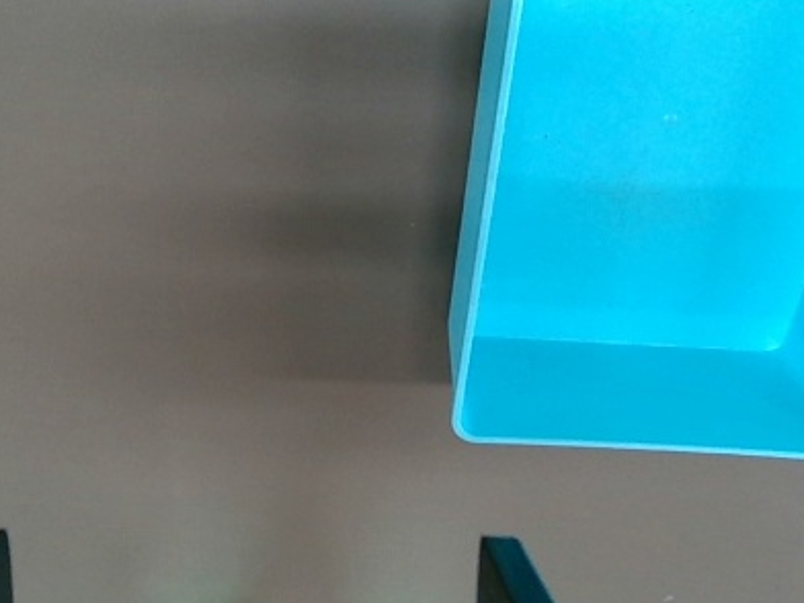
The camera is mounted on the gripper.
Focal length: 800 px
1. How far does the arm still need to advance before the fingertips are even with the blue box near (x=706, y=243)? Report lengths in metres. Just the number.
0.33
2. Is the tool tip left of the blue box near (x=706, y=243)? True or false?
true
